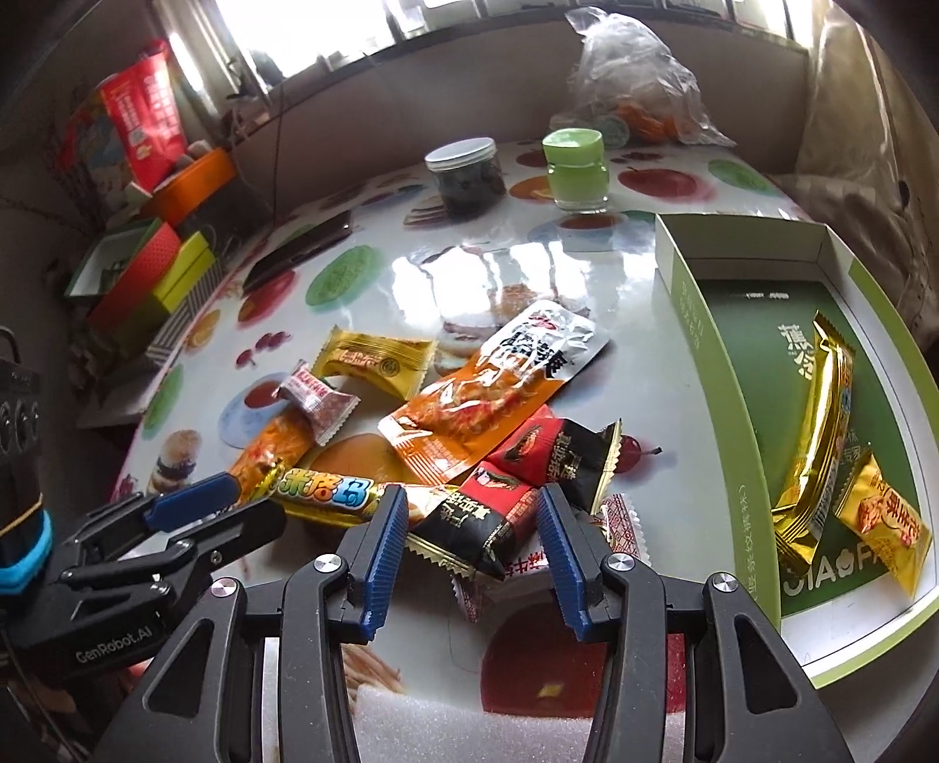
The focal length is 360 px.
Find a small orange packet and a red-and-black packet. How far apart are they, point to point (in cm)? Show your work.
Small orange packet: pixel (441, 433), depth ≈ 16.9 cm
Red-and-black packet: pixel (474, 533), depth ≈ 10.9 cm
Offset across the image ≈ 3.0 cm
Depth offset = 16.9 - 10.9 = 6.0 cm
Total distance = √(offset across the image² + depth offset²) = √(3.0² + 6.0²) = 6.7 cm
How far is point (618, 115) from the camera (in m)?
0.32
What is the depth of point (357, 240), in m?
0.35
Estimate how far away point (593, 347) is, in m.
0.18
